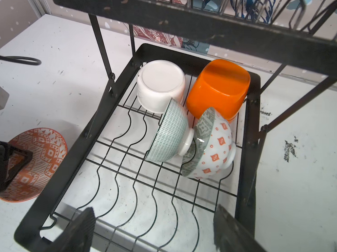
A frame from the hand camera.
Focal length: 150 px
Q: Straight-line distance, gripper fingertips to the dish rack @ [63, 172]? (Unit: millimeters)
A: The fingertips are 206 mm from the dish rack @ [63, 172].
